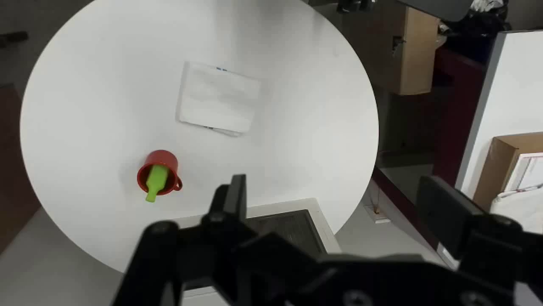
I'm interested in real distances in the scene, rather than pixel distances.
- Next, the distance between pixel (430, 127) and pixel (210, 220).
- 205.0 cm
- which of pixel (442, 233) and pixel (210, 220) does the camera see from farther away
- Pixel (442, 233)
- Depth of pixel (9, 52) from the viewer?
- 152.7 cm
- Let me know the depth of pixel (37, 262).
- 122.9 cm
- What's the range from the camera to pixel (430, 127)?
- 190.3 cm
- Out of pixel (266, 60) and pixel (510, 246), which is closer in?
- Pixel (510, 246)
